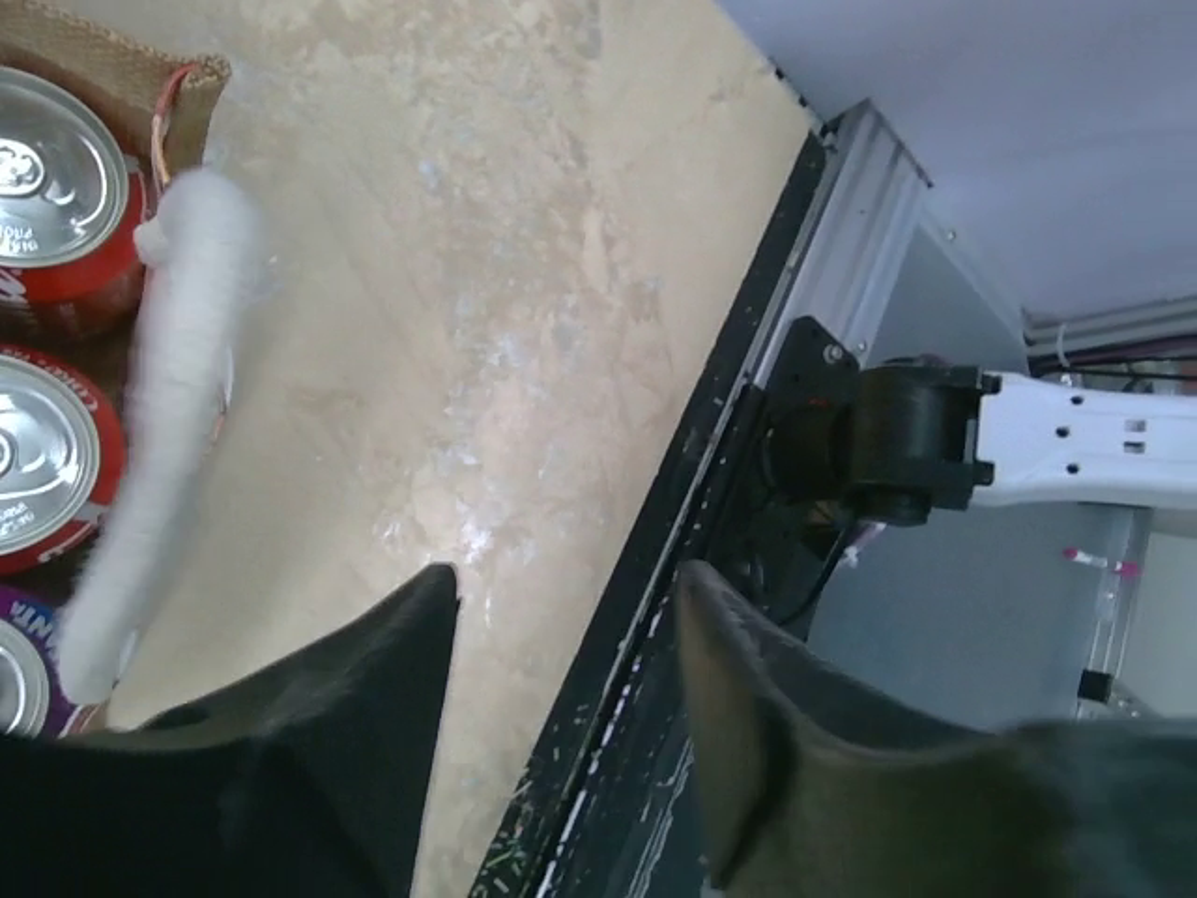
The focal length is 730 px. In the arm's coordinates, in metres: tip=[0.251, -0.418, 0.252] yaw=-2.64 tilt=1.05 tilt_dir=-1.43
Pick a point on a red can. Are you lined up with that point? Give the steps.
Red can: pixel (77, 197)
Spot straight below the gripper: (327, 553)
Error right in the image ≈ -0.097 m
Error up in the image ≈ 0.102 m
Image right, in the arm's axes = (cos(yaw), sin(yaw)) = (cos(-2.64), sin(-2.64)) = (-0.877, -0.481)
Image up, in the arm's axes = (-sin(yaw), cos(yaw)) = (0.481, -0.877)
Move = error right · image right + error up · image up = -0.097 · (-0.877, -0.481) + 0.102 · (0.481, -0.877) = (0.134, -0.043) m
Goal = tip + move = (0.251, -0.418) + (0.134, -0.043) = (0.385, -0.461) m
Length of the move = √(0.134² + (-0.043)²) = 0.141 m
Lined up (within 0.02 m)? 0.141 ≥ 0.02, so no
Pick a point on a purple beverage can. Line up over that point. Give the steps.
Purple beverage can: pixel (34, 709)
Spot straight below the gripper: (327, 553)
Error right in the image ≈ -0.097 m
Error up in the image ≈ -0.038 m
Image right, in the arm's axes = (cos(yaw), sin(yaw)) = (cos(-2.64), sin(-2.64)) = (-0.877, -0.481)
Image up, in the arm's axes = (-sin(yaw), cos(yaw)) = (0.481, -0.877)
Move = error right · image right + error up · image up = -0.097 · (-0.877, -0.481) + (-0.038) · (0.481, -0.877) = (0.067, 0.080) m
Goal = tip + move = (0.251, -0.418) + (0.067, 0.080) = (0.318, -0.338) m
Length of the move = √(0.067² + 0.080²) = 0.104 m
Lined up before the move (within 0.02 m)? 0.104 ≥ 0.02, so no
